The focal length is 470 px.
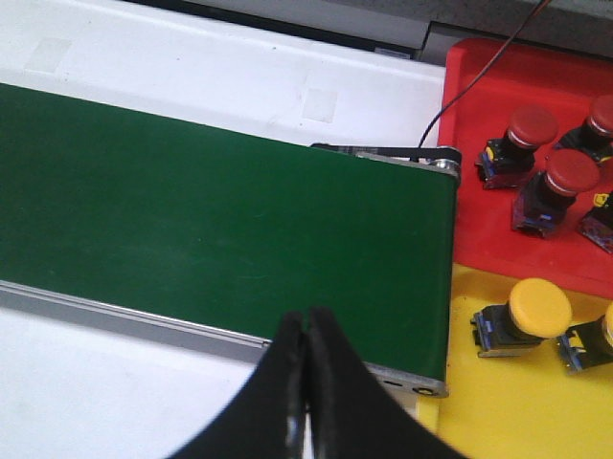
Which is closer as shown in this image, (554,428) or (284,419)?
(284,419)

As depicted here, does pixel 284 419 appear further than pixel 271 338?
No

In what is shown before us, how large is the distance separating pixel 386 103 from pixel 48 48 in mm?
349

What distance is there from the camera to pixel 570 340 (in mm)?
329

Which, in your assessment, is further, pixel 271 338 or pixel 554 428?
pixel 554 428

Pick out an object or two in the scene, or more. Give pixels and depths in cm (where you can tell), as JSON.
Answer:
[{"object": "green conveyor belt", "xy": [221, 229], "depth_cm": 31.8}, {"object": "red tray", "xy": [479, 144]}, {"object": "yellow tray", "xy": [498, 412], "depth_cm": 33.6}]

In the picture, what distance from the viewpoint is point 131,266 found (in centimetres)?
30.2

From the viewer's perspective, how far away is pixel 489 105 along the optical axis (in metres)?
0.474

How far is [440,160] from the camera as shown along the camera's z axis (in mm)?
357

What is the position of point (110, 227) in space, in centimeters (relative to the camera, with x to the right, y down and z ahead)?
(-12.8, 0.6, 31.4)

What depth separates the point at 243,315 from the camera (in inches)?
11.45

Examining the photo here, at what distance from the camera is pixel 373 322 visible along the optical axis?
0.961 ft

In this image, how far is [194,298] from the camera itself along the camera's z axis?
29.4 centimetres

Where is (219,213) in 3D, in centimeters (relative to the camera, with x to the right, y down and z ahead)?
(-5.7, -0.3, 32.4)

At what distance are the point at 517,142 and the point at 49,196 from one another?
34.6cm

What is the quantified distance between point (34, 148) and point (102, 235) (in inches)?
3.58

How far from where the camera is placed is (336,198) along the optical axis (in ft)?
1.100

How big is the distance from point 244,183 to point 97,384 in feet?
0.573
